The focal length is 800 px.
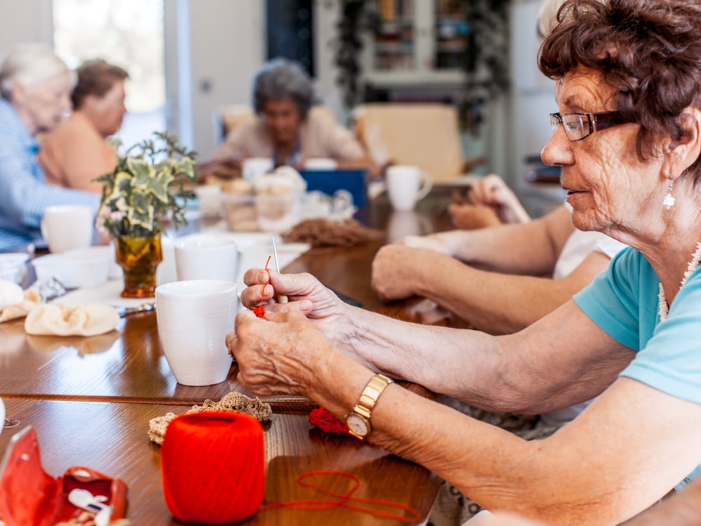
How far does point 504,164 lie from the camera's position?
6917mm

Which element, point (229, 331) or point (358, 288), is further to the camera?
point (358, 288)

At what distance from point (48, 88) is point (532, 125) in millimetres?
4430

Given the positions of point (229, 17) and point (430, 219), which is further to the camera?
point (229, 17)

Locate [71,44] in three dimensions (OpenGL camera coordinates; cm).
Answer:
(-207, 162, -598)

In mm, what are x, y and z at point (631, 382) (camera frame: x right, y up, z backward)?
(282, -120, -801)

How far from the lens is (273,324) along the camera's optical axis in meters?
0.94

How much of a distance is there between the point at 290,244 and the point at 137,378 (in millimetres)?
1035

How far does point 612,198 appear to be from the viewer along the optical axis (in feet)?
3.21

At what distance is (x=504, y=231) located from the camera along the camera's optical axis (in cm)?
189

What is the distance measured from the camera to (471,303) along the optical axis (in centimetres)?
142

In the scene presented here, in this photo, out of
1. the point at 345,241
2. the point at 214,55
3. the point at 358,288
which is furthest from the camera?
the point at 214,55

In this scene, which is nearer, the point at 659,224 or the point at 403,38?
the point at 659,224

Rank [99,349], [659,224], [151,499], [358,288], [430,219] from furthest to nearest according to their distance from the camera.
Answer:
[430,219]
[358,288]
[99,349]
[659,224]
[151,499]

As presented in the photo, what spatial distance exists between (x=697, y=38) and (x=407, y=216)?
1.71 m

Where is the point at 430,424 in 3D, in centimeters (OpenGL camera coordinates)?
(8, -17, -83)

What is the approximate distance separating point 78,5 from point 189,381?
18.5 ft

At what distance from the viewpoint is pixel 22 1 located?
545cm

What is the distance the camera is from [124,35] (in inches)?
240

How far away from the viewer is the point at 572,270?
1.48m

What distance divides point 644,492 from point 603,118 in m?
0.43

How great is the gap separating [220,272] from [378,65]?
18.6 feet

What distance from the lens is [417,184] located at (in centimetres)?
271
